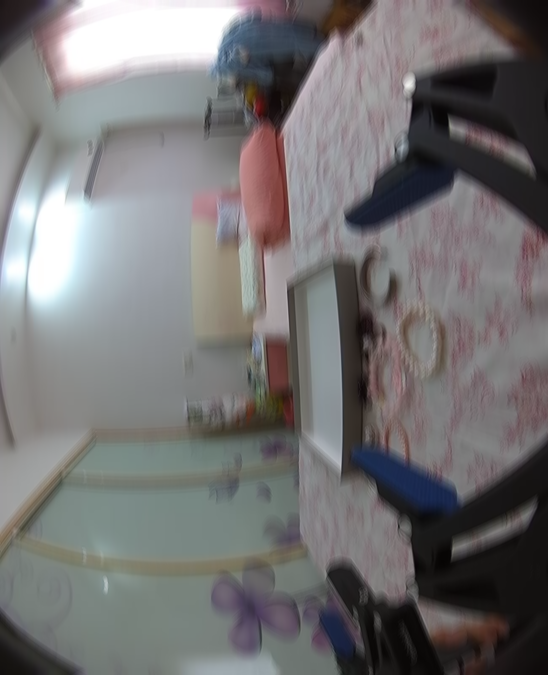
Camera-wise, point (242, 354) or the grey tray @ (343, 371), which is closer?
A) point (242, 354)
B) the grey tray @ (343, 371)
B)
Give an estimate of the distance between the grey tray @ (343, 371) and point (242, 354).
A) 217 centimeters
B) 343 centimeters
A)
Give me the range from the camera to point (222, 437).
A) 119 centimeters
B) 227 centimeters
B)
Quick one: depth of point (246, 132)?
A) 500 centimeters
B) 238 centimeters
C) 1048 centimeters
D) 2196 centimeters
B)
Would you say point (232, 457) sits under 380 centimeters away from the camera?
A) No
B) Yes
B)
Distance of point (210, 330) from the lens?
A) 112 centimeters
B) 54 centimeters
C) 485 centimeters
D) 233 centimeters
D)
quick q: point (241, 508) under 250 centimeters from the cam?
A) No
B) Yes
B)
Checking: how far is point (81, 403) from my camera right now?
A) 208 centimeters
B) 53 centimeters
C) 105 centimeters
A)
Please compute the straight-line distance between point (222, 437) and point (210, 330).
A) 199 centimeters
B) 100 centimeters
B)
